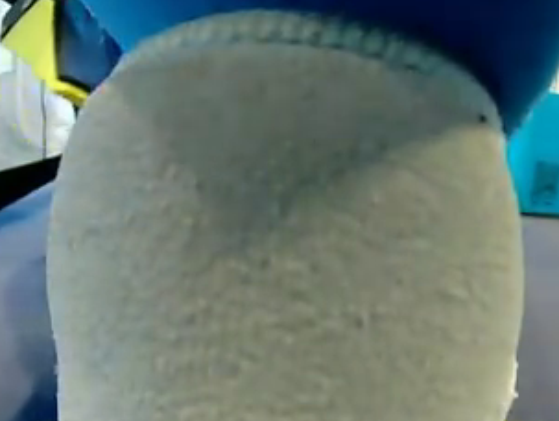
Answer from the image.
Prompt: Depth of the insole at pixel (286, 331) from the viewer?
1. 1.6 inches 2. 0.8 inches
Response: 1

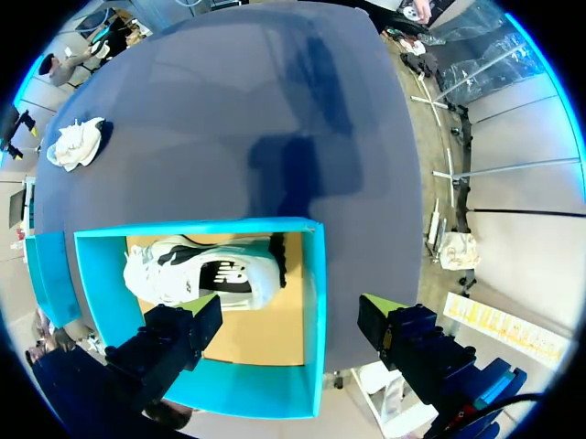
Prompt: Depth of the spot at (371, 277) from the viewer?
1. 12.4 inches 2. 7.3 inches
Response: 1

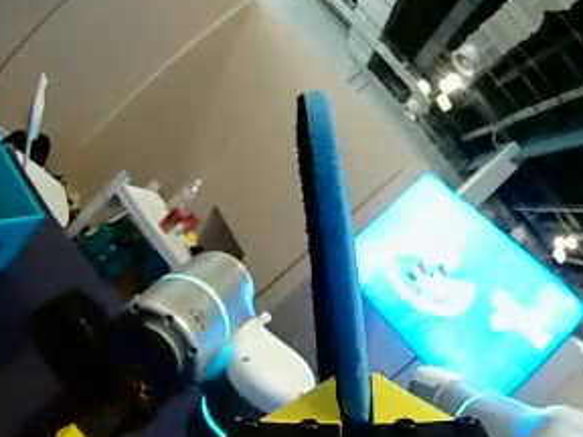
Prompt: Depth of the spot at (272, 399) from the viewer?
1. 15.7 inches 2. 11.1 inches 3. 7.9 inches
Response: 1

